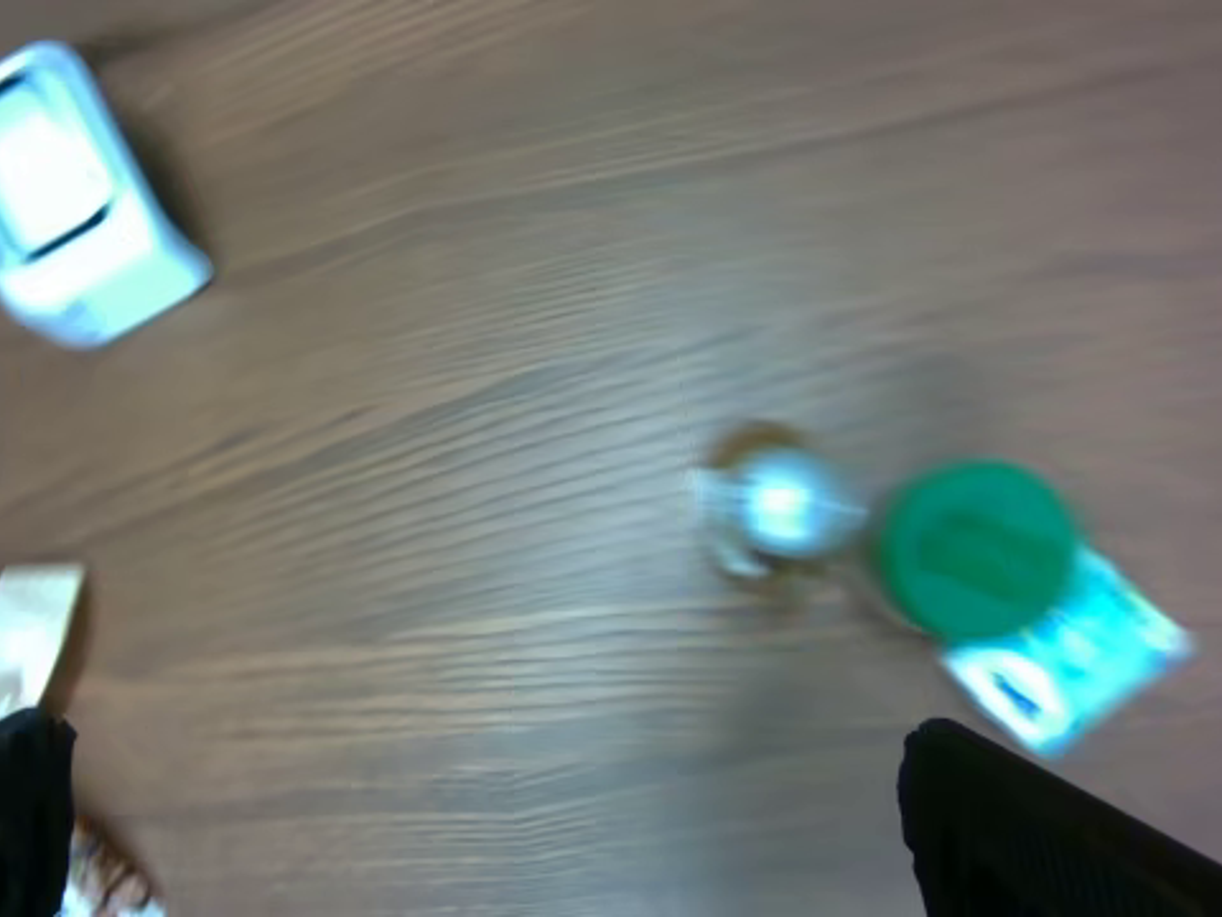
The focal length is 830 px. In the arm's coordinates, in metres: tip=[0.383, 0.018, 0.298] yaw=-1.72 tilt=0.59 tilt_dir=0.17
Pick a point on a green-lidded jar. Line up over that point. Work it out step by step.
Green-lidded jar: at (976, 546)
Going straight down, the gripper lands at: (643, 610)
Error right in the image ≈ 0.119 m
Error up in the image ≈ 0.028 m
Image right, in the arm's axes = (cos(yaw), sin(yaw)) = (cos(-1.72), sin(-1.72)) = (-0.149, -0.989)
Image up, in the arm's axes = (-sin(yaw), cos(yaw)) = (0.989, -0.149)
Move = error right × image right + error up × image up = 0.119 × (-0.149, -0.989) + 0.028 × (0.989, -0.149) = (0.010, -0.122) m
New position = tip + move = (0.383, 0.018) + (0.010, -0.122) = (0.393, -0.104) m
Length of the move = √(0.010² + (-0.122)²) = 0.122 m
Lined up before the move (within 0.02 m)? 0.122 ≥ 0.02, so no
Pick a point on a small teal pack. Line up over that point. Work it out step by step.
Small teal pack: at (1050, 676)
Going straight down, the gripper lands at: (643, 610)
Error right in the image ≈ 0.160 m
Error up in the image ≈ -0.022 m
Image right, in the arm's axes = (cos(yaw), sin(yaw)) = (cos(-1.72), sin(-1.72)) = (-0.149, -0.989)
Image up, in the arm's axes = (-sin(yaw), cos(yaw)) = (0.989, -0.149)
Move = error right × image right + error up × image up = 0.160 × (-0.149, -0.989) + (-0.022) × (0.989, -0.149) = (-0.046, -0.155) m
New position = tip + move = (0.383, 0.018) + (-0.046, -0.155) = (0.337, -0.137) m
Length of the move = √((-0.046)² + (-0.155)²) = 0.162 m
Lined up before the move (within 0.02 m)? 0.162 ≥ 0.02, so no
